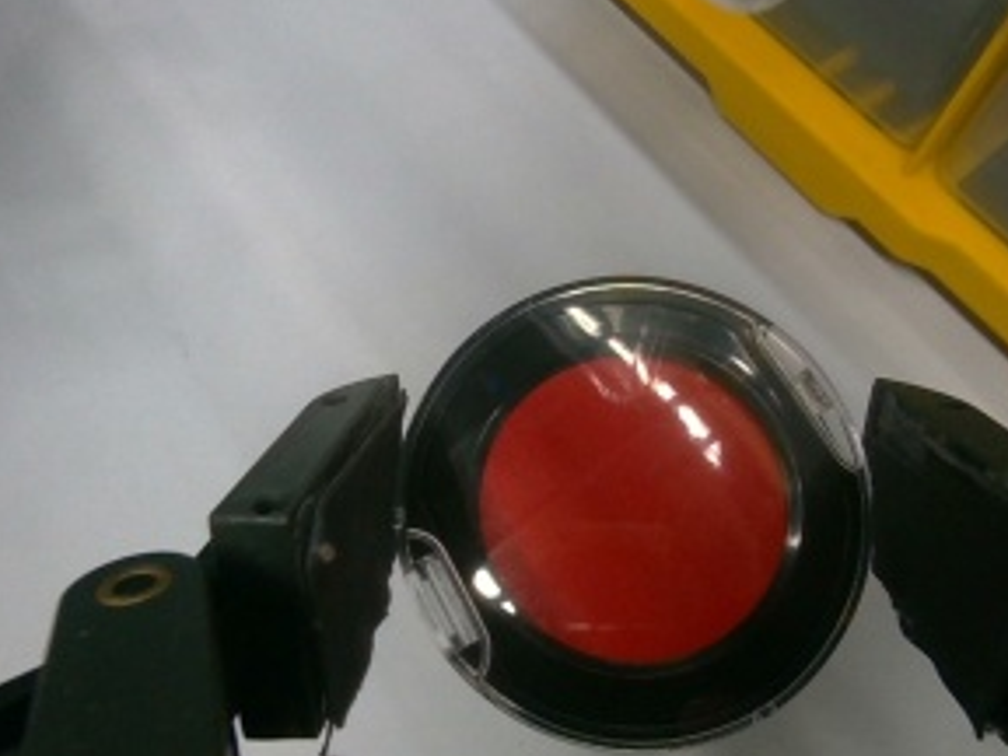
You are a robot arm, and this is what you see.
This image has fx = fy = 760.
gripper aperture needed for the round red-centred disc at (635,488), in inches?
1.3 in
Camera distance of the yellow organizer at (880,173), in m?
0.205 m
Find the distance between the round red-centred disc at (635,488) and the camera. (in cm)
8.3 cm
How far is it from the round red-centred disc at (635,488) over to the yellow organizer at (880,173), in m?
0.161 m
